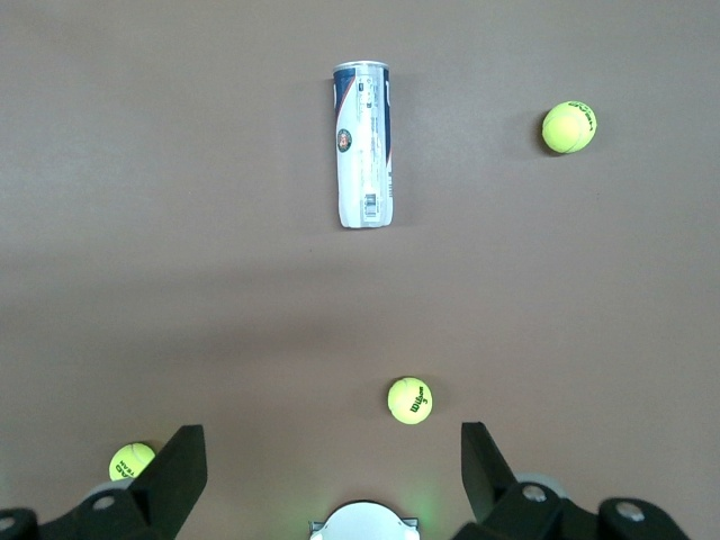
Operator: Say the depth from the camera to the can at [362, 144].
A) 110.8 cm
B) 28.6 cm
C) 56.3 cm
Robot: C) 56.3 cm
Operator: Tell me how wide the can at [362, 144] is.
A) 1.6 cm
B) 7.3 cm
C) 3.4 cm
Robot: B) 7.3 cm
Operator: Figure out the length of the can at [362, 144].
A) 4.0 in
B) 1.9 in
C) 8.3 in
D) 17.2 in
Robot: C) 8.3 in
